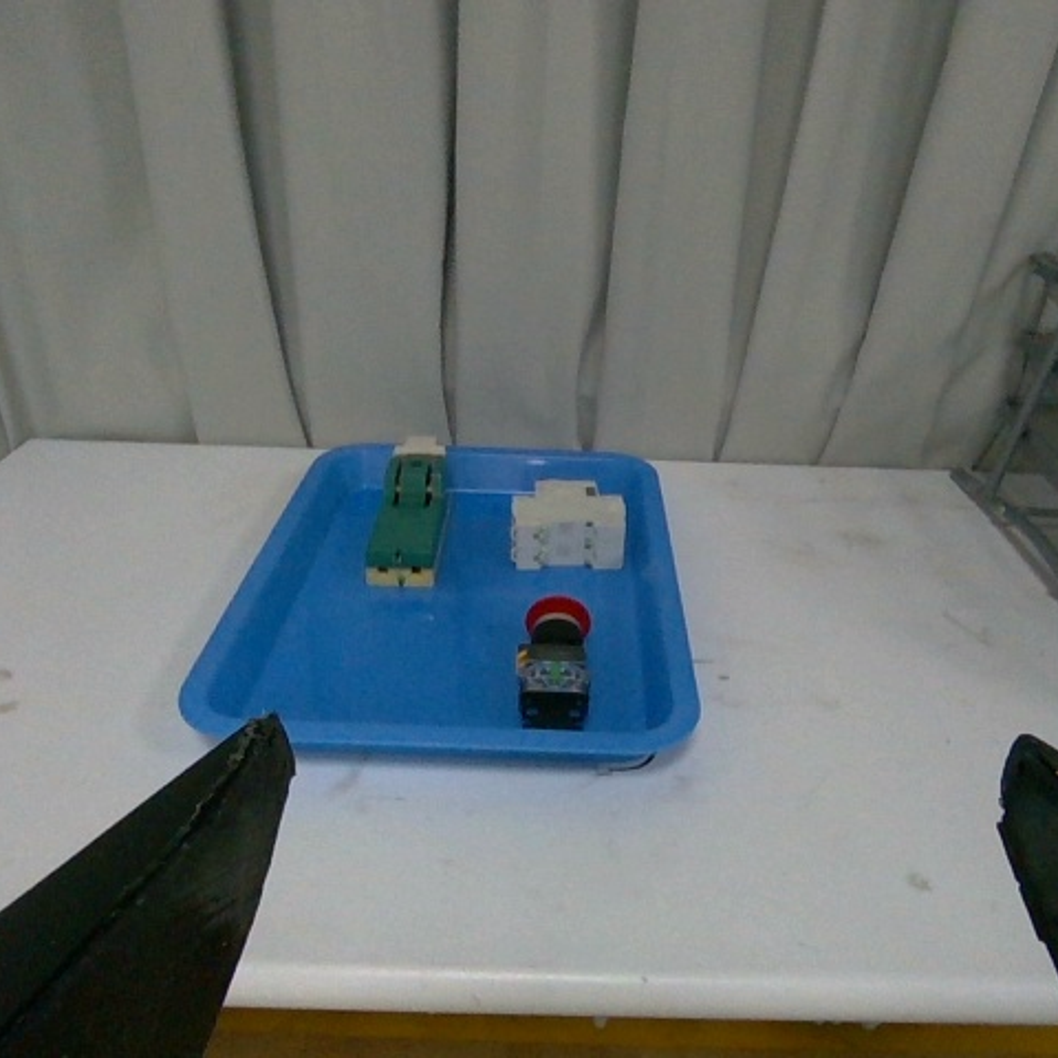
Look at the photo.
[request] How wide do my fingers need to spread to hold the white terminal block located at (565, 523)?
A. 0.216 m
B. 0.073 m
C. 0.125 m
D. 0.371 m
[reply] B. 0.073 m
